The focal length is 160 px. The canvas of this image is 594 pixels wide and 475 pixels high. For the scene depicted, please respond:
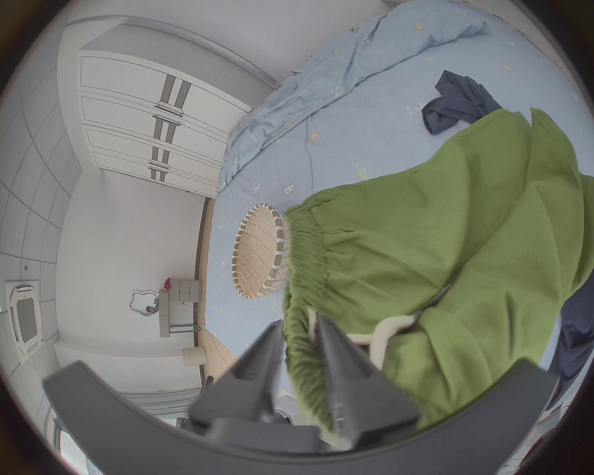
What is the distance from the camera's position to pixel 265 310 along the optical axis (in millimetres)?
469

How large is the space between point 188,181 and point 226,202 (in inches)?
51.08

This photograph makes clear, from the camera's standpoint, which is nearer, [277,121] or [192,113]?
[277,121]

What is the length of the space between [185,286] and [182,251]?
0.653 meters

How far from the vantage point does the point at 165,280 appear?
2.252 metres

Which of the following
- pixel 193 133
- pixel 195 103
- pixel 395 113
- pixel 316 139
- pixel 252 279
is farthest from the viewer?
pixel 193 133

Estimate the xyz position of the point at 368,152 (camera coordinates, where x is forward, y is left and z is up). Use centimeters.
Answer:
(31.5, -16.2, 19.0)

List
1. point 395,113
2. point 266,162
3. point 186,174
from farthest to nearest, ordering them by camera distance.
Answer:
point 186,174
point 266,162
point 395,113

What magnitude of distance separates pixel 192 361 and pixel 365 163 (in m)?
3.187

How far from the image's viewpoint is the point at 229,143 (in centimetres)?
97.7

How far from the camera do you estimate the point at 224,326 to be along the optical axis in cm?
66.5

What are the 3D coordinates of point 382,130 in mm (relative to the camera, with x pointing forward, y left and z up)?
(295, -196, 245)

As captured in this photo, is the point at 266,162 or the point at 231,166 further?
the point at 231,166

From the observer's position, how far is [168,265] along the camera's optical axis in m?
2.336

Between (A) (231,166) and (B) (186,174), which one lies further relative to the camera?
(B) (186,174)

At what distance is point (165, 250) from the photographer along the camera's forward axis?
92.01 inches

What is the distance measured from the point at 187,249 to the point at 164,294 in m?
0.931

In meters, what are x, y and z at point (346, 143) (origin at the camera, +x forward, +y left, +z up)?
(0.361, -0.128, 0.239)

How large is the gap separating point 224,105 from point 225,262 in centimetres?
107.0

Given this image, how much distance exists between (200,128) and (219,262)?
1098 millimetres

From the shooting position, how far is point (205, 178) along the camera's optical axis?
168.8 centimetres

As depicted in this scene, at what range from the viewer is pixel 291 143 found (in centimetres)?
53.3

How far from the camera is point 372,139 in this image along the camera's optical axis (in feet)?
1.019
